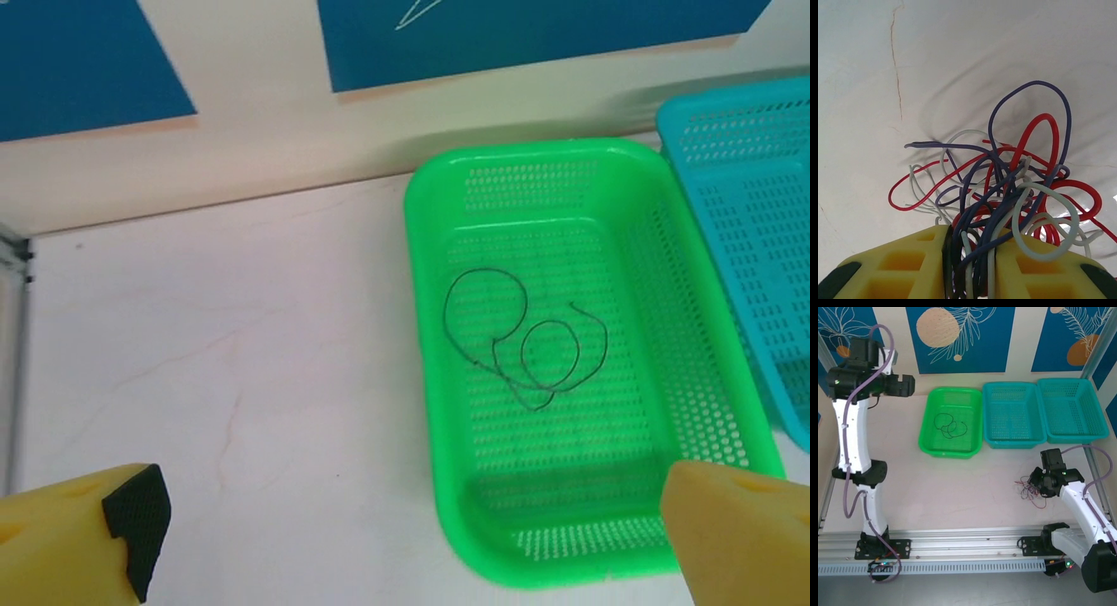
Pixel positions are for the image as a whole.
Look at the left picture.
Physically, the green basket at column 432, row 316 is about 15 inches in length.
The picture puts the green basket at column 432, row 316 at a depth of 16 inches.
